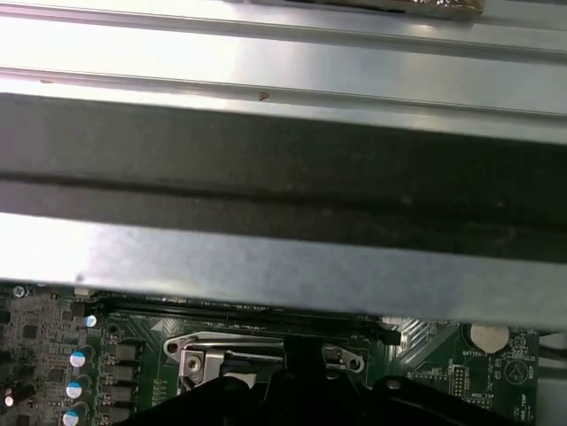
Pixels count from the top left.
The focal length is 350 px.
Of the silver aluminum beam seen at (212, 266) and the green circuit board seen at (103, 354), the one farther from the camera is the green circuit board.
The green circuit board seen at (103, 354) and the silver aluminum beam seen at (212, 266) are 180 millimeters apart.
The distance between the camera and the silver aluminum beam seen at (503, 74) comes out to 214 millimeters.
